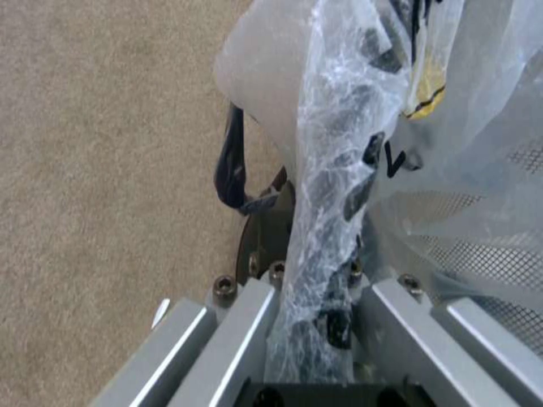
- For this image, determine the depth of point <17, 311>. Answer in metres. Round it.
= 0.28
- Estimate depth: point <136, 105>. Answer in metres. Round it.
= 0.35
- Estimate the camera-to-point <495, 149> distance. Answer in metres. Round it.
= 0.18
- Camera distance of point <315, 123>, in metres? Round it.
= 0.08
